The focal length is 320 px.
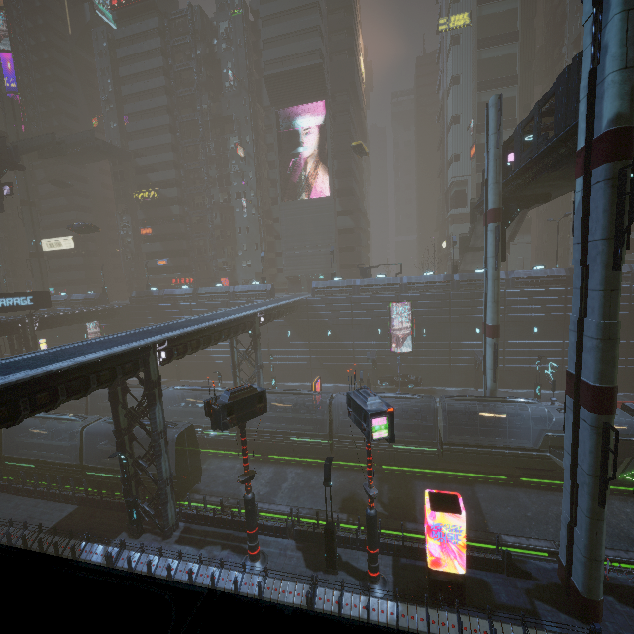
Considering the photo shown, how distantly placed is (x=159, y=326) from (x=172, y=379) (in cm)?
3208

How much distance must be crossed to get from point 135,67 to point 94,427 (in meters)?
61.2

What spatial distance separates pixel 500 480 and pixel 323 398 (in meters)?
20.0

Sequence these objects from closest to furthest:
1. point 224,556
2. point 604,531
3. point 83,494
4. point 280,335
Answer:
point 604,531 < point 224,556 < point 83,494 < point 280,335

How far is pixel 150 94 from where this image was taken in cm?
5484

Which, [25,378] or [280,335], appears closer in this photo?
[25,378]

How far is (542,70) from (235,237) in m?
68.8

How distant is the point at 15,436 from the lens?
2628cm

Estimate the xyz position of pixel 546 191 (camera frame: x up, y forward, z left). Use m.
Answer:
(9.46, 23.94, -17.32)

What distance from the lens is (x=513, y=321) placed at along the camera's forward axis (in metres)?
37.0

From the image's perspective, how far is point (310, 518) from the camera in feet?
67.9

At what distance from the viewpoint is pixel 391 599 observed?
13.8 meters

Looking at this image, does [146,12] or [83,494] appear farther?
[146,12]

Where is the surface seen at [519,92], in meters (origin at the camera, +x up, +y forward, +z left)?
(35.30, 49.88, -31.87)

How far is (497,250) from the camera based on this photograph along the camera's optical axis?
24.3 m

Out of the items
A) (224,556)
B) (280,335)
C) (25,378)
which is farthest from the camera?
(280,335)

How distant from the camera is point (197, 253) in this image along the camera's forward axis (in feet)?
197

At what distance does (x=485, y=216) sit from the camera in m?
25.3

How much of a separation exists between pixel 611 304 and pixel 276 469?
81.2 feet

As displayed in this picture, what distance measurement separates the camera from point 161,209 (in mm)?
57000

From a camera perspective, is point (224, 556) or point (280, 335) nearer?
point (224, 556)

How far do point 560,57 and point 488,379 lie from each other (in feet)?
197

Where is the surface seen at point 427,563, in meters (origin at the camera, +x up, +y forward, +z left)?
(-11.61, 14.95, -5.21)
